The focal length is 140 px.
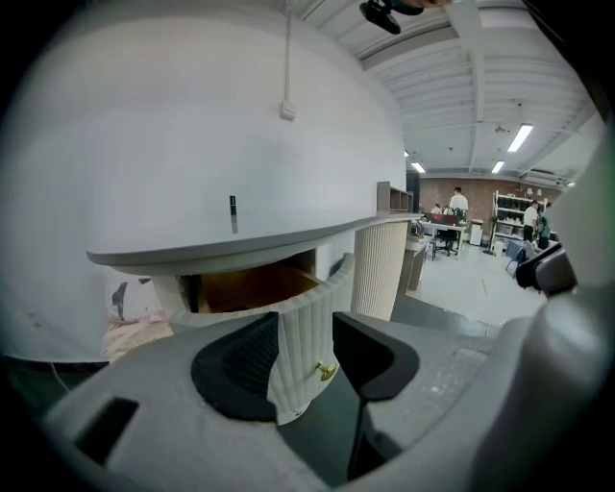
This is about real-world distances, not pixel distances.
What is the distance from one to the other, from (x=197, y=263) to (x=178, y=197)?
611 millimetres

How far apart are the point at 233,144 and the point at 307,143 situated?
0.43m

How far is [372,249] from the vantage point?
2.283ft

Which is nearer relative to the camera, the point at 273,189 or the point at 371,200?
the point at 273,189

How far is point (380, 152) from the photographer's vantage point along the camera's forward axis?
4.249 feet

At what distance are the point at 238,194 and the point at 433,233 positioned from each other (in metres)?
5.61

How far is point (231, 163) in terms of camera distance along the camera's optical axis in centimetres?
55.5

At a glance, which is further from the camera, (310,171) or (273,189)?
(310,171)

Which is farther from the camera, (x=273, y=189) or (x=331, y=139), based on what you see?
(x=331, y=139)

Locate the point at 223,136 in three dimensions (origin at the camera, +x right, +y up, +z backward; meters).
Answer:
(-0.374, 0.478, -0.504)

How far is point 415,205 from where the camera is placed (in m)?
2.06

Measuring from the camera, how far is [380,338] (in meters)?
0.06

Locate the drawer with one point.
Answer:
[250,287]

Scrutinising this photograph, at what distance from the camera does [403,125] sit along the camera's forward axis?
227.4 cm

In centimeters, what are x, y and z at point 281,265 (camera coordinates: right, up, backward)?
(-6.7, -5.4, -35.9)

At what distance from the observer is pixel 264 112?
58.1 cm

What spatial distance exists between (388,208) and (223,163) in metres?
1.38

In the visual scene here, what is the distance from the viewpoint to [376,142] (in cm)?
123.0
